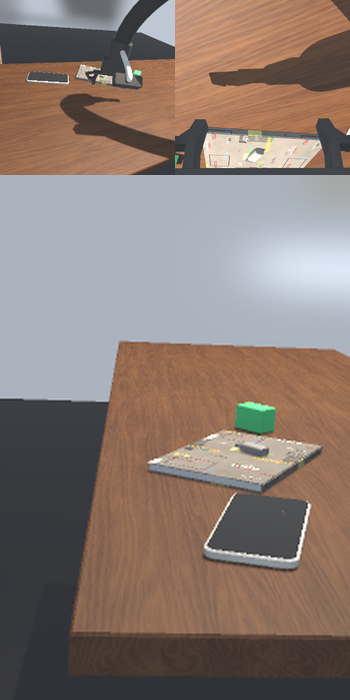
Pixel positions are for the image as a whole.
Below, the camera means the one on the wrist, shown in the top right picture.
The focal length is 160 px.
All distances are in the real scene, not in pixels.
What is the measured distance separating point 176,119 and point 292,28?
191 mm

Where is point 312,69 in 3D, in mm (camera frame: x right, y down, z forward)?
(52, -19, 171)

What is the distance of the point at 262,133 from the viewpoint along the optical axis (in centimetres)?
24.5

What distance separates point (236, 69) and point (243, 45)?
0.029m

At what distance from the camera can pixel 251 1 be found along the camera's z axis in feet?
0.403

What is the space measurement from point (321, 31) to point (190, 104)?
168 mm

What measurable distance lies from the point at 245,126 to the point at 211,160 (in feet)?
0.380

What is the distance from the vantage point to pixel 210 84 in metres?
0.180

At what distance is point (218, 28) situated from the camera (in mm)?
136

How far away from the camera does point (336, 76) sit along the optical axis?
179 millimetres

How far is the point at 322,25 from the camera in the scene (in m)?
0.139

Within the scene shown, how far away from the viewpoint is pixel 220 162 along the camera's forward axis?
301mm

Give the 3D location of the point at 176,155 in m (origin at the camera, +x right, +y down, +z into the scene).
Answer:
(-0.157, 0.124, 0.292)

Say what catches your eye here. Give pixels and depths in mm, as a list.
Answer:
- book (271,143): 257 mm
- USB stick (255,155): 264 mm

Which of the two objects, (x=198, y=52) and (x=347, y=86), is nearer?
(x=198, y=52)

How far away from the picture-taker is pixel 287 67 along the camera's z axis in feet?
0.551
